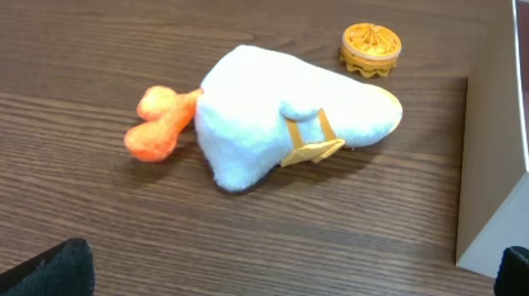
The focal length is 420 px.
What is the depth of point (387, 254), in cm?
24.3
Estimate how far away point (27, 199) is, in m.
0.250
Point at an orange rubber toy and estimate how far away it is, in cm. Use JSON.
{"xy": [166, 110], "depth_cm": 25.3}
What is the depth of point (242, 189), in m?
0.262
